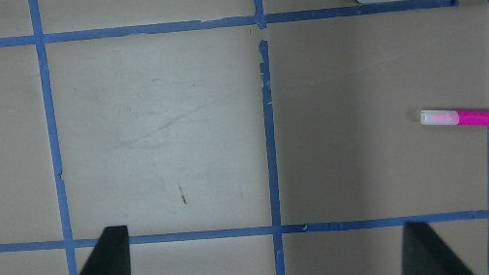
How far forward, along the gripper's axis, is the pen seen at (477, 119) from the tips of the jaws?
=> 12.6 in
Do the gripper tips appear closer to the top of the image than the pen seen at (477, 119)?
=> No
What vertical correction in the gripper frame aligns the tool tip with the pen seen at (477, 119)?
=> Down: 1.1 in
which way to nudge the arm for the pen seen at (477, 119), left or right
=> Right
